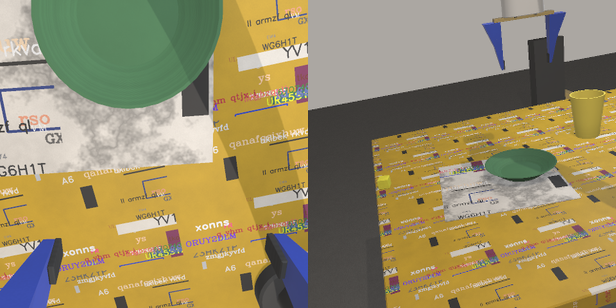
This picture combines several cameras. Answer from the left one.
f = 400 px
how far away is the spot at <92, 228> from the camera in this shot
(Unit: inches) Around 17.5 in
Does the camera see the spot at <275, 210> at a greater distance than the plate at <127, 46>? Yes
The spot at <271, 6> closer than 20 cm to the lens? No
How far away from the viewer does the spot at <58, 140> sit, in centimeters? Around 40.0 cm
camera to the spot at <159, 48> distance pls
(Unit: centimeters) Around 36.7 cm
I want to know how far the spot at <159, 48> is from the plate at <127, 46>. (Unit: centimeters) Around 3.0 cm
